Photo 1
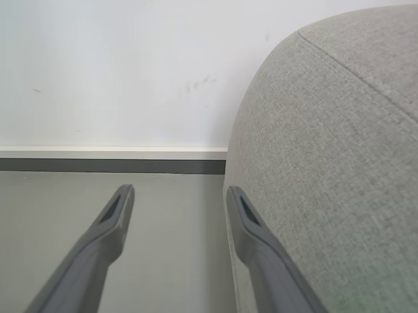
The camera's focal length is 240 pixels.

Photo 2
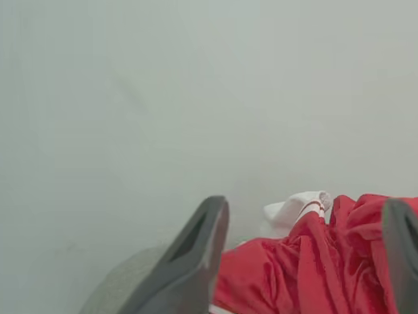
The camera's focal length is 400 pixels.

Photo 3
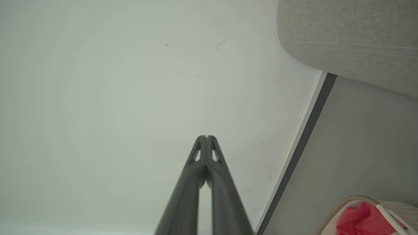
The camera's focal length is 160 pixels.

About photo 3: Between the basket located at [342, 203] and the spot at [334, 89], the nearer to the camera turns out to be the basket located at [342, 203].
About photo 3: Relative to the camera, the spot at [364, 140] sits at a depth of 449 mm.
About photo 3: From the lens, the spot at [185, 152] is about 669 mm away.
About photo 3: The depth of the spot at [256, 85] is 552 mm.
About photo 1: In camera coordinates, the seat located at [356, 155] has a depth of 110 mm.
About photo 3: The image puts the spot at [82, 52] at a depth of 472 mm.
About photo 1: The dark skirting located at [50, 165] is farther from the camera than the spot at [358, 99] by 360 mm.
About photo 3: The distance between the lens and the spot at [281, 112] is 608 mm.
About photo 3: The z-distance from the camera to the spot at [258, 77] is 540 mm.
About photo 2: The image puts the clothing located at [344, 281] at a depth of 237 mm.
